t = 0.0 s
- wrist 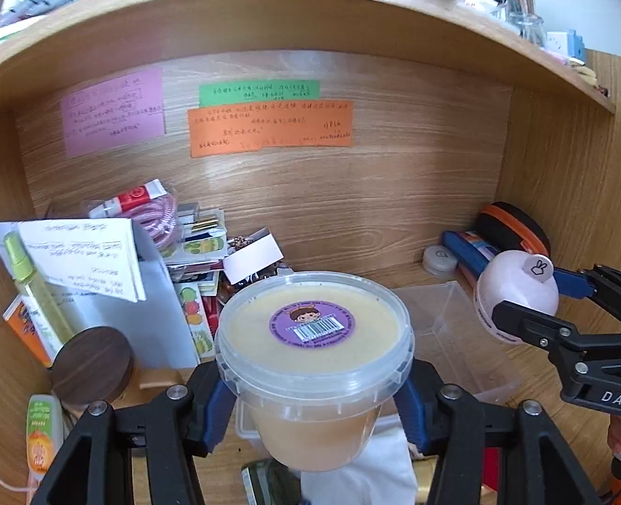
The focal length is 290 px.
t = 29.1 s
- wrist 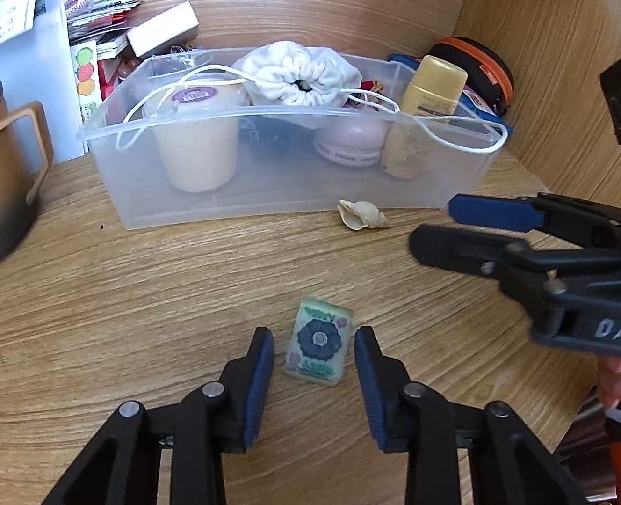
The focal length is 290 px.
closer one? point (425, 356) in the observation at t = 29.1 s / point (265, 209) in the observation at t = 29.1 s Point (425, 356) in the observation at t = 29.1 s
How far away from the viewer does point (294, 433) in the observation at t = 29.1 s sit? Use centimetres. 10.3 cm
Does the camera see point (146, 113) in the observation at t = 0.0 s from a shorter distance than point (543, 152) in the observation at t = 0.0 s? Yep
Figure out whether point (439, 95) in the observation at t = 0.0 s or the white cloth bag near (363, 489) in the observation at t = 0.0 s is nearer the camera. The white cloth bag near (363, 489) in the observation at t = 0.0 s
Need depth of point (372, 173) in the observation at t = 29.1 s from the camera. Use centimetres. 17.0 cm
